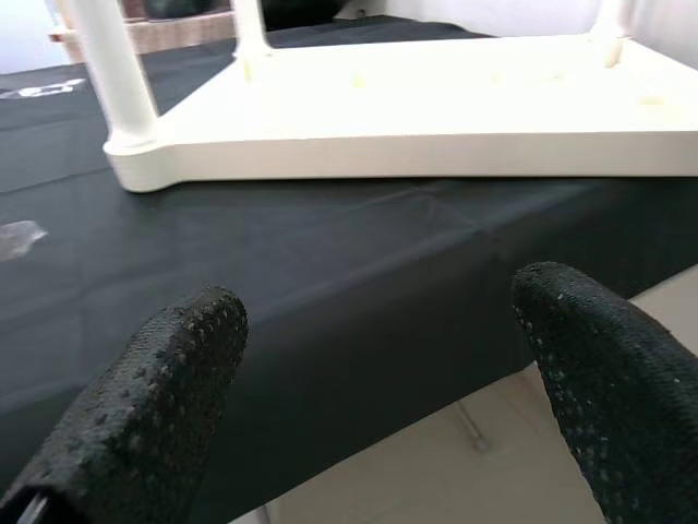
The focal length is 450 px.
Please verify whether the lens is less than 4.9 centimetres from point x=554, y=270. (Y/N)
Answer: N.
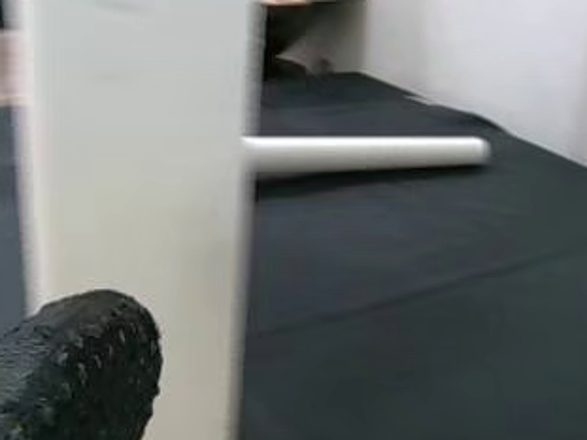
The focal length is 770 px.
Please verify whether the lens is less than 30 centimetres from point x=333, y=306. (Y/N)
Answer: N.
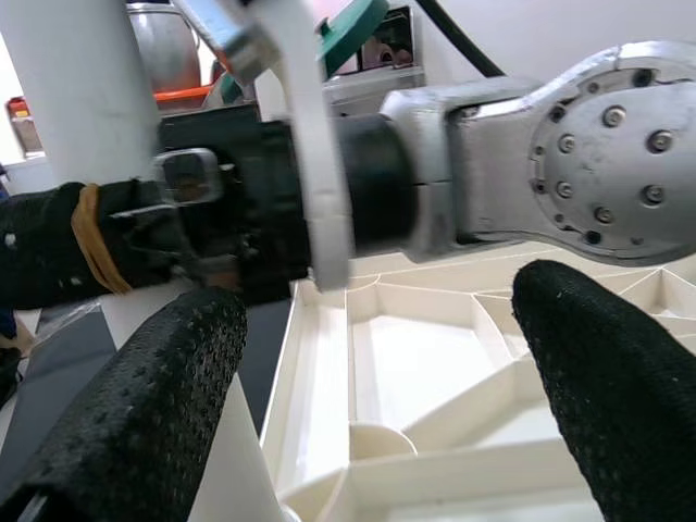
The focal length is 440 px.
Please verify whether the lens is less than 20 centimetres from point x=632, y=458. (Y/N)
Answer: Y.
